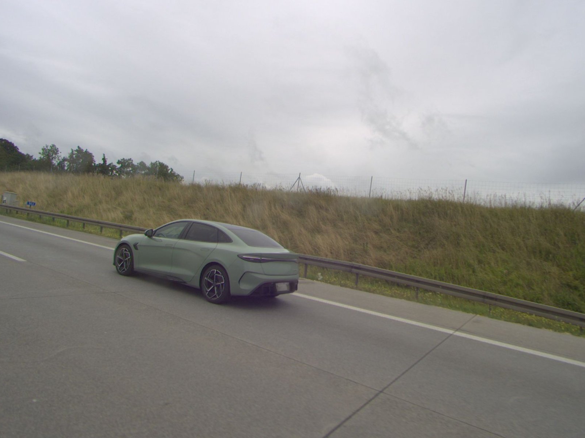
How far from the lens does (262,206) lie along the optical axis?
2235 cm

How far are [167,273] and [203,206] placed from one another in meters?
17.7

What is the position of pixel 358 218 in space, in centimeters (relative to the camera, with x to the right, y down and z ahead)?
(347, 0, 1886)

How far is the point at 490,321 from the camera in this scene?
8.32 m

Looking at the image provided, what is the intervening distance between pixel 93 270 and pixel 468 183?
53.8 feet

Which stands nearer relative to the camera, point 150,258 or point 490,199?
point 150,258

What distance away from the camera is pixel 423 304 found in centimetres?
971

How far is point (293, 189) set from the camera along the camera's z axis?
77.6 ft

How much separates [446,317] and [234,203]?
17.8 meters

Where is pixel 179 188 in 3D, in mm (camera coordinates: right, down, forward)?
(-8970, -2341, 29177)

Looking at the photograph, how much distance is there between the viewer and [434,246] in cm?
1519

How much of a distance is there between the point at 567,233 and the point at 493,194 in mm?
3810

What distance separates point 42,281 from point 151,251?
1.90 meters

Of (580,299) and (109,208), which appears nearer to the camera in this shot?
(580,299)

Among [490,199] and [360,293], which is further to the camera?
[490,199]

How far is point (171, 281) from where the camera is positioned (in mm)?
7429

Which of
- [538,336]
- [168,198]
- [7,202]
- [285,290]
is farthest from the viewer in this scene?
[7,202]

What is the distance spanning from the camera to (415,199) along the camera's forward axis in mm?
18605

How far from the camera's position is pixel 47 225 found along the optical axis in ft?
72.3

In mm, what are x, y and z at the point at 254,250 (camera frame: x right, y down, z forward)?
(-653, 533, 6317)

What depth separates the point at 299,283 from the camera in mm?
5794

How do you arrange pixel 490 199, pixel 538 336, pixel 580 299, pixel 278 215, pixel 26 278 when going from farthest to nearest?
pixel 278 215 → pixel 490 199 → pixel 580 299 → pixel 538 336 → pixel 26 278

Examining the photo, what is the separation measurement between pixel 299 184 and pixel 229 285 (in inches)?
675
